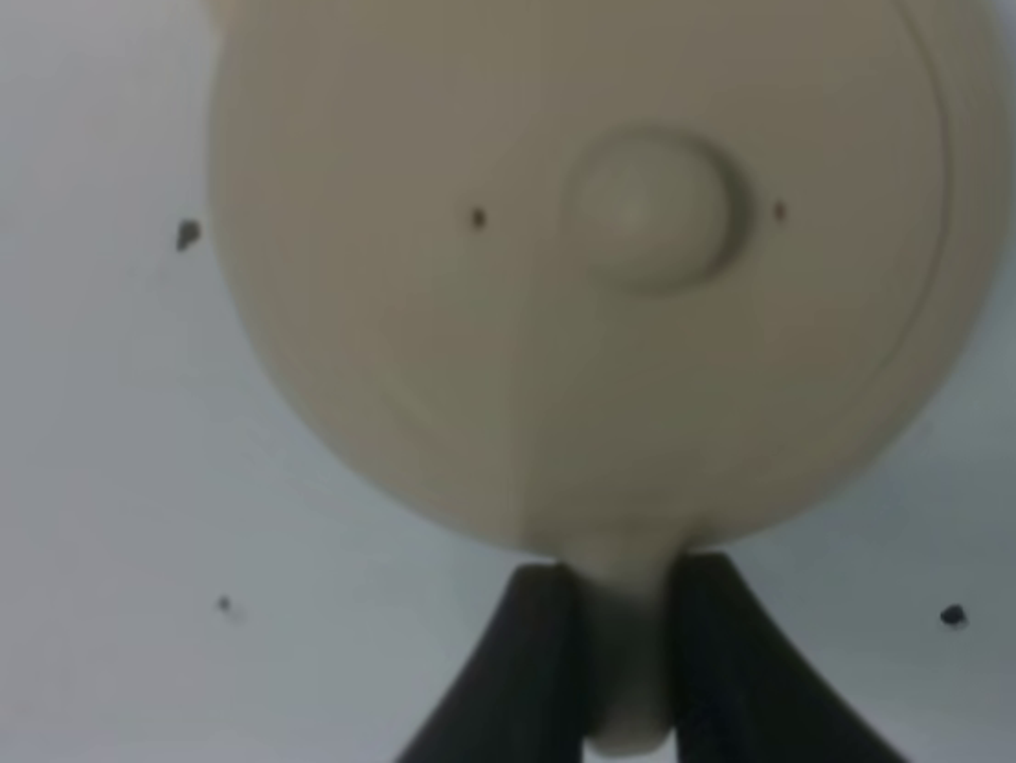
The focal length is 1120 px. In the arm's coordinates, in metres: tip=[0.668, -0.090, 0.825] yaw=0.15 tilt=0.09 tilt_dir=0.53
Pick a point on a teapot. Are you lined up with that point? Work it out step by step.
Teapot: pixel (607, 212)
Spot straight below the gripper: (572, 416)
Offset right in the image ≈ 0.005 m
Offset up in the image ≈ 0.031 m
Image right, in the arm's axes = (cos(yaw), sin(yaw)) = (cos(0.15), sin(0.15)) = (0.989, 0.149)
Image up, in the arm's axes = (-sin(yaw), cos(yaw)) = (-0.149, 0.989)
Move = offset right × image right + offset up × image up = 0.005 × (0.989, 0.149) + 0.031 × (-0.149, 0.989) = (0.000, 0.031) m
New position = tip + move = (0.668, -0.090) + (0.000, 0.031) = (0.668, -0.059) m
Length of the move = √(0.000² + 0.031²) = 0.031 m
Lined up (within 0.02 m)? 0.031 ≥ 0.02, so no
